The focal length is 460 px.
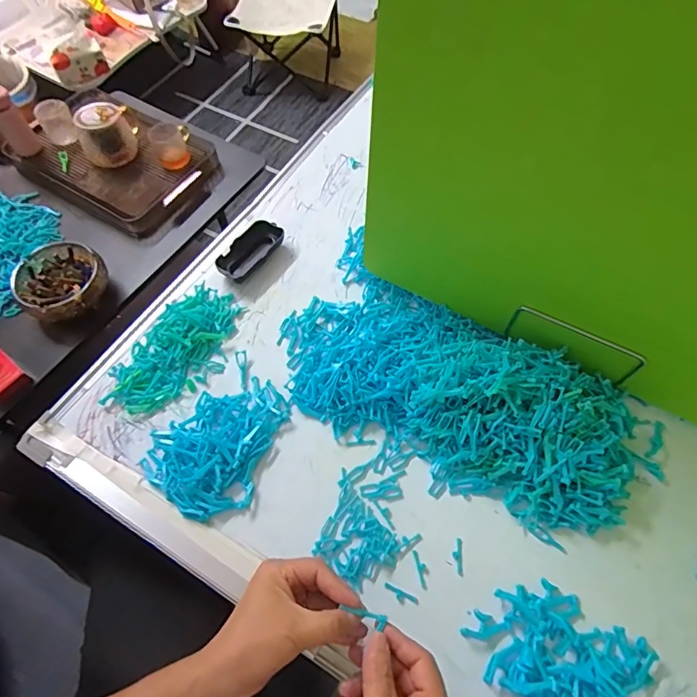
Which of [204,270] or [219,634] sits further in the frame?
[204,270]

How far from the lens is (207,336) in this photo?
0.604 meters

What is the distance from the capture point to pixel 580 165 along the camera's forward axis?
1.822ft

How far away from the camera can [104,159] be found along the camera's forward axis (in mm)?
885

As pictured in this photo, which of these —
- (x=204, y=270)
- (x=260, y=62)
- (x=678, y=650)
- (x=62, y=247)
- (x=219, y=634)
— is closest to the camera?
(x=219, y=634)

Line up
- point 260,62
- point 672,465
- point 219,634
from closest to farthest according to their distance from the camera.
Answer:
point 219,634, point 672,465, point 260,62

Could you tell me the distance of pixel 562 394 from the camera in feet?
1.648

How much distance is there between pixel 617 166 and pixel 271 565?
57.8 centimetres

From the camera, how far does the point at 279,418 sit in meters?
0.556

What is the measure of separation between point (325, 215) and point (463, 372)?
14.08 inches

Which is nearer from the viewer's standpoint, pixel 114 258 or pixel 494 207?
pixel 494 207

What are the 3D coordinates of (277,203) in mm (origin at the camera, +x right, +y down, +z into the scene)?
(-113, -232, 739)

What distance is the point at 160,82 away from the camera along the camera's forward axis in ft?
5.539

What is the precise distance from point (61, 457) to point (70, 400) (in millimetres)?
74

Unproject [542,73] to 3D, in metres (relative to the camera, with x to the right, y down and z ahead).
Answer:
(0.221, -0.314, 0.528)

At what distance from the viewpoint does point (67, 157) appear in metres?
0.905

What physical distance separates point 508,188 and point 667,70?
0.197 meters

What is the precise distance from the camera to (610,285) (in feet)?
1.875

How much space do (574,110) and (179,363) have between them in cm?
56.8

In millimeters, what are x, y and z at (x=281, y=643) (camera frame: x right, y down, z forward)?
(-53, 232, 364)

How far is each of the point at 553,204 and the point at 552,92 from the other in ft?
0.412

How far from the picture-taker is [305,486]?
52.3 cm

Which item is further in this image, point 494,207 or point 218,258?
point 218,258
